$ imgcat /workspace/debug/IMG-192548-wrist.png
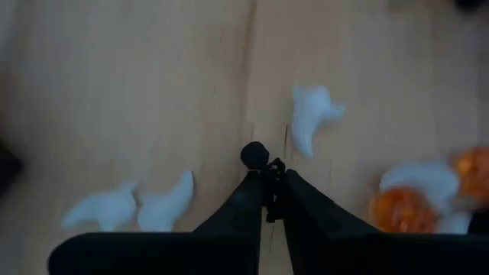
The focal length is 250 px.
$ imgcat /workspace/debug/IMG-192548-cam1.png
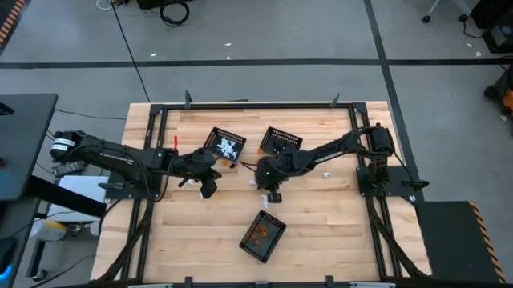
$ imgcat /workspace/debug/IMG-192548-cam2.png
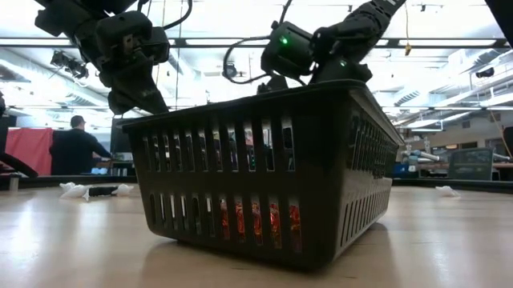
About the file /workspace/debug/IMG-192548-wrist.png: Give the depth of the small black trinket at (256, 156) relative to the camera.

4.2 inches.

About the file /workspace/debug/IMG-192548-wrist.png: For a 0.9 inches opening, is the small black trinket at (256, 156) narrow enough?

Yes.

